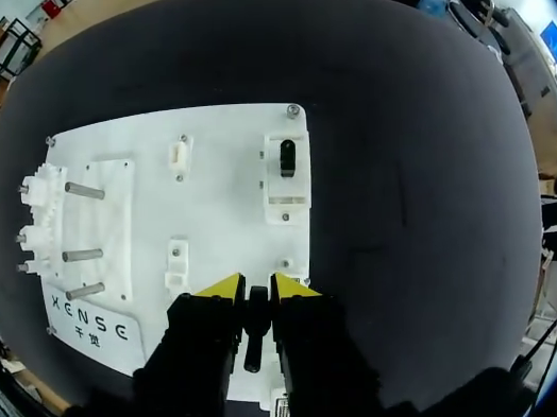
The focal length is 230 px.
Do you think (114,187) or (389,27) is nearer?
(114,187)

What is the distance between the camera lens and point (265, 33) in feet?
0.586

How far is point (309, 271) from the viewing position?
16.1 centimetres

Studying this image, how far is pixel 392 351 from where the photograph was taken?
0.157m

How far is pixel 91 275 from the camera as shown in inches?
5.54

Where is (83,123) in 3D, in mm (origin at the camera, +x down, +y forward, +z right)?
(-91, 165, -216)

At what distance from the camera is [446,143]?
174 mm

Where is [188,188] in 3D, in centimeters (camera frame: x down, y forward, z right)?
(-1.4, 15.6, -6.6)

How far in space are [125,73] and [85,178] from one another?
0.125m

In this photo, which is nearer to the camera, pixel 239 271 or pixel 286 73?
pixel 239 271

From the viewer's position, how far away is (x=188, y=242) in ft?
0.502

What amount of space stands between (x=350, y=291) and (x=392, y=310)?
4.8 centimetres

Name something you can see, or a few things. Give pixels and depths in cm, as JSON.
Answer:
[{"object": "white socket block", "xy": [286, 187], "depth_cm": 13.7}, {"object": "narrow dark connector", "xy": [254, 327], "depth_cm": 8.3}]

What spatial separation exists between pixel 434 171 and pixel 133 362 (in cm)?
33.2

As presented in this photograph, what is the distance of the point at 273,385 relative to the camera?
0.478ft

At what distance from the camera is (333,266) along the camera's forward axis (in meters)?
0.162

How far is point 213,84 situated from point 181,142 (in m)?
0.070
